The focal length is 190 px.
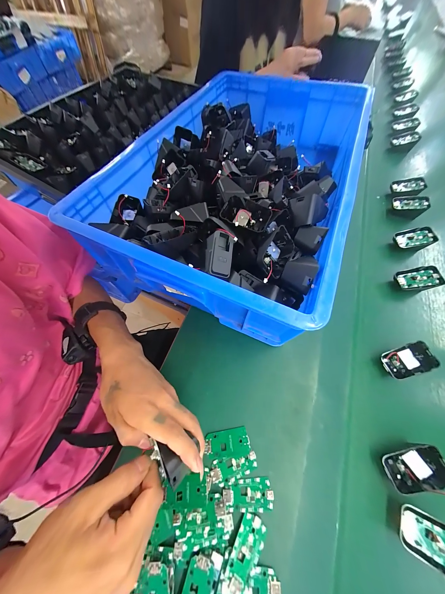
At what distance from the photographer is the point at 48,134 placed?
53.0 centimetres

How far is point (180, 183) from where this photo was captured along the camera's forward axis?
0.362m

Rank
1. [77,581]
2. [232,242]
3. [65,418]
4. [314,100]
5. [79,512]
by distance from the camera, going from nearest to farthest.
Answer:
1. [77,581]
2. [79,512]
3. [232,242]
4. [65,418]
5. [314,100]

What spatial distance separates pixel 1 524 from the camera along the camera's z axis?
18.2cm

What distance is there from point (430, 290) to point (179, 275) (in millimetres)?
503

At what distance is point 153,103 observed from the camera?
642 millimetres

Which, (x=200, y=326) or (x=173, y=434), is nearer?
(x=173, y=434)

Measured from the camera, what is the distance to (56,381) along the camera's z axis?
0.337 meters

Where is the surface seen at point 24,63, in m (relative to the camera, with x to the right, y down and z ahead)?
(-1.543, -1.813, 1.495)

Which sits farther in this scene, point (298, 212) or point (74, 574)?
point (298, 212)

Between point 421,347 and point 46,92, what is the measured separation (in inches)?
110.68

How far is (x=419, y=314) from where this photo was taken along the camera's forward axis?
1.220 feet

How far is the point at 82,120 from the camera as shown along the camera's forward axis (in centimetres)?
57.8

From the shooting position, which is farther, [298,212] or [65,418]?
[65,418]

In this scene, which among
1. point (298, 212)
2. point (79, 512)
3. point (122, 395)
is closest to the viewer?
point (79, 512)

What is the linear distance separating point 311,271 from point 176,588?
0.394 metres

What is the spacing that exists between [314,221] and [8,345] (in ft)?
1.435

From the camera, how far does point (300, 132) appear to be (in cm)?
58.1

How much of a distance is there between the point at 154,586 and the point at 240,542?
10.0cm

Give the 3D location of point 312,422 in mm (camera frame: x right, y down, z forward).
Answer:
(135, 187, 288)

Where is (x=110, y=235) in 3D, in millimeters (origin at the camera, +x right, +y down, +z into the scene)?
(-150, -82, 257)

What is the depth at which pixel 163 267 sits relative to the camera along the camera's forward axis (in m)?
0.237

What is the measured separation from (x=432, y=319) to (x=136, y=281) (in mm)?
577
